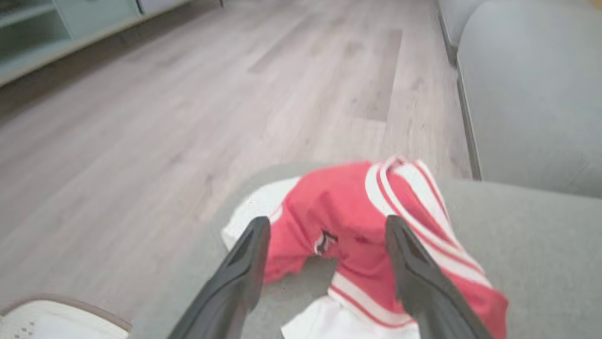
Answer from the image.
Camera-to-wooden floor near [182, 91] range in mm?
=> 1426 millimetres
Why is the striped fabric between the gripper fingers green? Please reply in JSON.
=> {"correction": "The striped fabric is not green; it is red and white."}
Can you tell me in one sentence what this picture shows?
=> Two dark gripper fingers reach toward a crumpled red and white garment lying on a grey surface, with a wood-look floor behind it.
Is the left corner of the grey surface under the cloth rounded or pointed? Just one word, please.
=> Rounded
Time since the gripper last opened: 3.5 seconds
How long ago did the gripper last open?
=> The gripper last opened 3.5 seconds ago.
